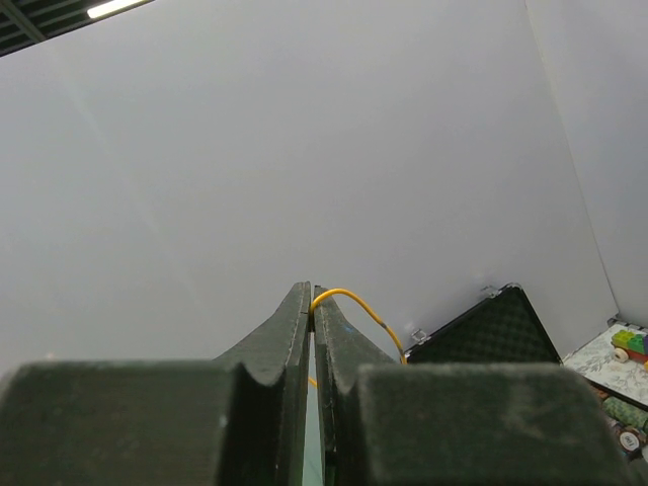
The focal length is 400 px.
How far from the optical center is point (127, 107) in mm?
602

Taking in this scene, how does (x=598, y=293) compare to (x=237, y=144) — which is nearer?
(x=237, y=144)

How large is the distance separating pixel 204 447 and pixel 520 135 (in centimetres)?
92.1

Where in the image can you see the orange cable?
[371, 312]

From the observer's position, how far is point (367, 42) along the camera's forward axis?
691 mm

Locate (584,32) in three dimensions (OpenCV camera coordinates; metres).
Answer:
(0.484, -0.385, 0.707)

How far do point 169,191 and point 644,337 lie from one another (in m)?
0.924

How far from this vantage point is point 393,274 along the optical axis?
76.8 centimetres

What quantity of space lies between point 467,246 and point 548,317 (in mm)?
281

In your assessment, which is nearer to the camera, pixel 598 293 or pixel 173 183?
pixel 173 183

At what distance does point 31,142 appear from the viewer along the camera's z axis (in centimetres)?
57.3

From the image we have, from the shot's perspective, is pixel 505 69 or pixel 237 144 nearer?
pixel 237 144

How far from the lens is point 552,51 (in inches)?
30.38

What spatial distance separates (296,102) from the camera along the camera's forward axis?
0.671m

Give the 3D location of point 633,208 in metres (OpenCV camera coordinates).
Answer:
(0.639, -0.078, 0.790)

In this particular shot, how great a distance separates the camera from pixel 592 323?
0.927 m

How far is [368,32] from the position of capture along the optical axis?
689 mm

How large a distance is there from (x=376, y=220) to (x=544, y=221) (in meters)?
0.397
